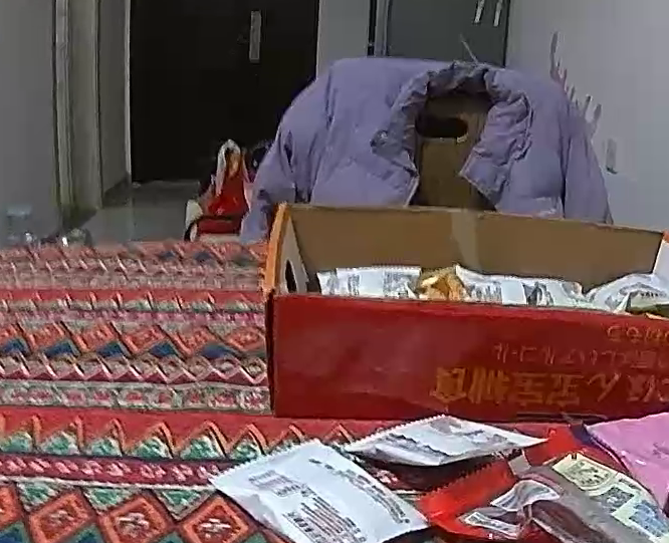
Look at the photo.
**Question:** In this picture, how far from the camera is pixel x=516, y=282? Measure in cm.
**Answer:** 56.3 centimetres

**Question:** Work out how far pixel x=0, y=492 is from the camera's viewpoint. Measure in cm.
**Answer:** 31.5 centimetres

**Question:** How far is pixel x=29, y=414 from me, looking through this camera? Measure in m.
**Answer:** 0.389 metres

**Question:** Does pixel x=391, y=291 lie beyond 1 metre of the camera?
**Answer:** no

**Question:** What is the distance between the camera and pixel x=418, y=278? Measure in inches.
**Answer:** 22.1 inches

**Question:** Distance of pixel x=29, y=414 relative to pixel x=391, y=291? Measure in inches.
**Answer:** 9.9 inches

